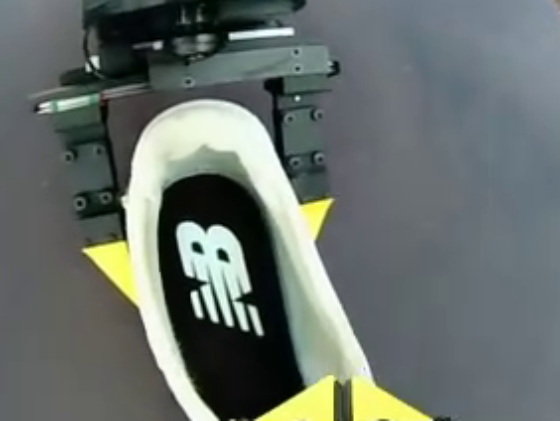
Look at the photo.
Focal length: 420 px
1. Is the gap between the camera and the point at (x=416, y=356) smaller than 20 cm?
no
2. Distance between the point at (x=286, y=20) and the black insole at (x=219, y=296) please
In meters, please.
0.192 m
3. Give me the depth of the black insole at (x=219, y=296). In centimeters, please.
19.7 cm
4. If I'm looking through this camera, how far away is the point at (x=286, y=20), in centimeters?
27.4 cm
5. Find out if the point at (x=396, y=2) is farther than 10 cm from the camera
yes
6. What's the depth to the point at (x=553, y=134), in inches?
12.5 in
